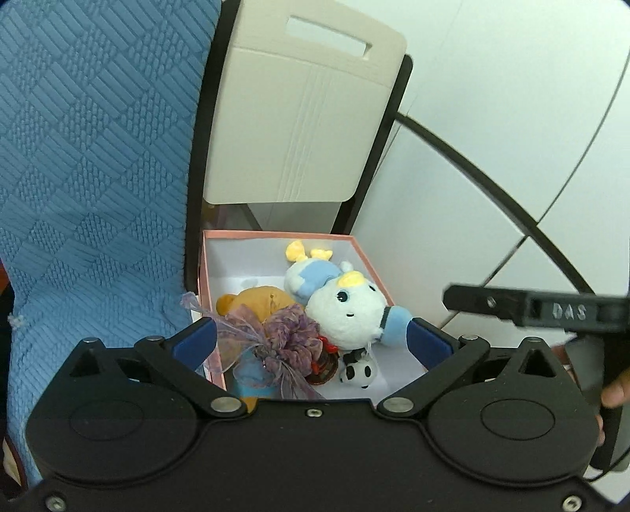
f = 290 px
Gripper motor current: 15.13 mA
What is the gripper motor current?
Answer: 15.13 mA
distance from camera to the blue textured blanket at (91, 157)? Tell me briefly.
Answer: 31.4 centimeters.
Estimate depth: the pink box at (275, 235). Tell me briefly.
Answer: Roughly 55.3 centimeters.
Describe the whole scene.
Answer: An open box with a pinkish rim holds several soft toys and a purple scrunched piece of sheer fabric. Behind it is a cream chair back with a dark frame, with a blue quilted cover on the left and white panels on the right. A black gripper fills the foreground, and part of a hand shows at the right edge.
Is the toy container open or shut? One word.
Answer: Open
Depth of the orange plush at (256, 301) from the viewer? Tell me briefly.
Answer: About 40.7 centimeters.
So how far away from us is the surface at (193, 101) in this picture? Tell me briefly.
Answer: Maybe 33.1 centimeters.
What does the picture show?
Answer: A black gripper with two jaws faces an open box of plush toys, next to a blue textured cover and a pale folding-style chair.
